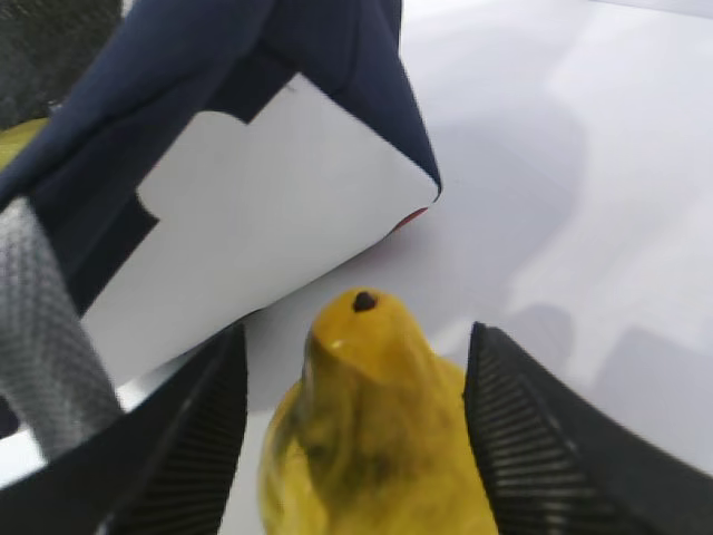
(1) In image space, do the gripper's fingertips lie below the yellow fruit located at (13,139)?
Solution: yes
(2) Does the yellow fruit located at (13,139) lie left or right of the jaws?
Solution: left
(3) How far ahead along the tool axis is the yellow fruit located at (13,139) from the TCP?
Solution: 13.7cm
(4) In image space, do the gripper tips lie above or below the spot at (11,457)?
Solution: above
